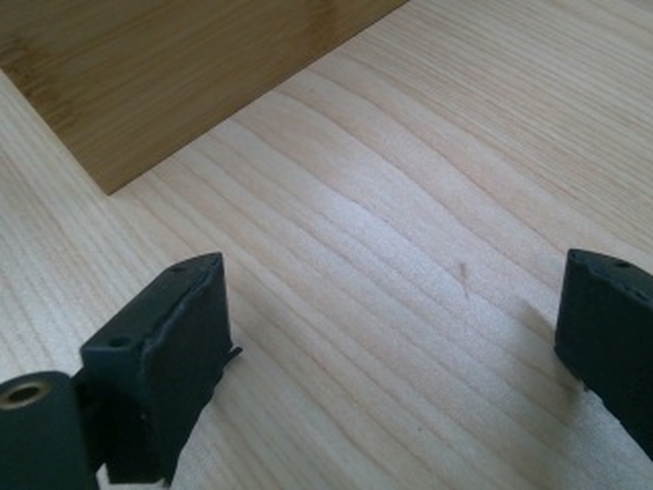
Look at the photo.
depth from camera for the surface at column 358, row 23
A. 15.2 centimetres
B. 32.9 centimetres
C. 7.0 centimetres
A
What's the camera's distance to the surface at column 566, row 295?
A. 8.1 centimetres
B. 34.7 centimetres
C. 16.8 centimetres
A
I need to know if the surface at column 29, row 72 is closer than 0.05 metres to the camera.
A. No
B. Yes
A
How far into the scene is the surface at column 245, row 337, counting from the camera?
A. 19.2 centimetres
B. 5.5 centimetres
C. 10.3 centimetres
C
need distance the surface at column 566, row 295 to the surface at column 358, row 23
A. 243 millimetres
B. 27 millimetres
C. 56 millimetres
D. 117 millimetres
D
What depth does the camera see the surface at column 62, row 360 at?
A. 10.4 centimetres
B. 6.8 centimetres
A
